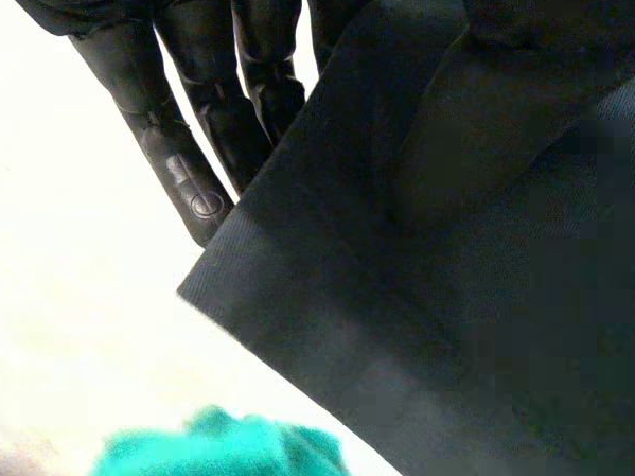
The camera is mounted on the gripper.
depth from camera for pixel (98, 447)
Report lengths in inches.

22.0

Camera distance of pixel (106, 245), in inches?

21.3

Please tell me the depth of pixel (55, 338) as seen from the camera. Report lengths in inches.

21.0

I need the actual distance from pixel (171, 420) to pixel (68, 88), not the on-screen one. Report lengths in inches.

18.0

